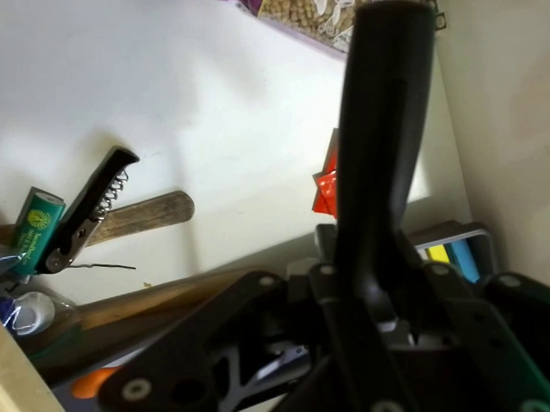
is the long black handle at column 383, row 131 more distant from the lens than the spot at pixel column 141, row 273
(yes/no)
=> No.
